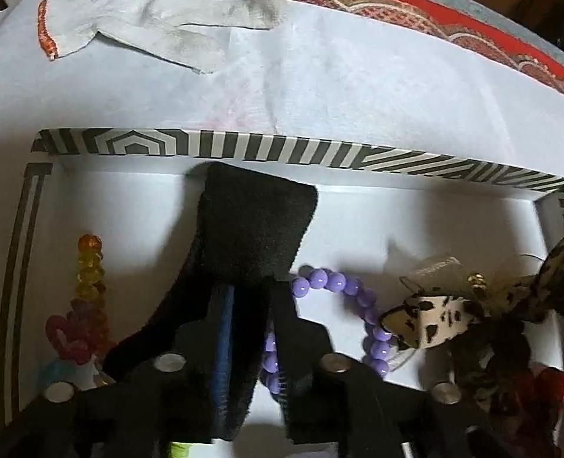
Of point (373, 27) and point (117, 139), the shallower in depth is point (117, 139).
Point (454, 37) lies at roughly 29.0 centimetres from the camera.
Between point (265, 223) and point (373, 27), the distance is 21.6 centimetres.
Of point (265, 223) and point (464, 59), nearest the camera position is point (265, 223).
Point (454, 37) and point (442, 264) sit about 24.4 centimetres from each other.
Relative to the camera, point (442, 264) sits at a depth of 18.5 centimetres.
The range from the camera to point (103, 349) is 12.7 centimetres.
Between point (117, 139) and point (103, 349), the distance is 8.7 centimetres.
